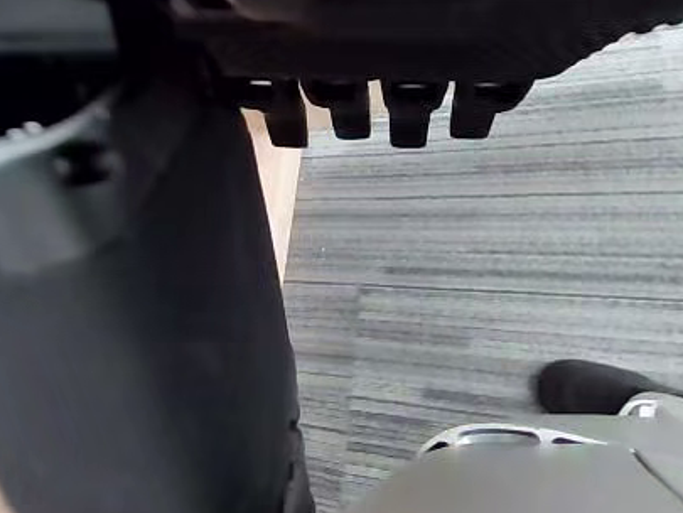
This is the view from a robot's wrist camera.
Point 164,370 appears at a camera distance of 0.06 metres.
In this image, the depth of point 238,490 is roughly 0.08 metres.
Looking through the camera, point 557,340 is about 0.55 metres away.
Looking through the camera, point 419,274 is about 0.62 metres away.
Of point 297,454 and point 574,243, the shallower in depth is point 297,454.
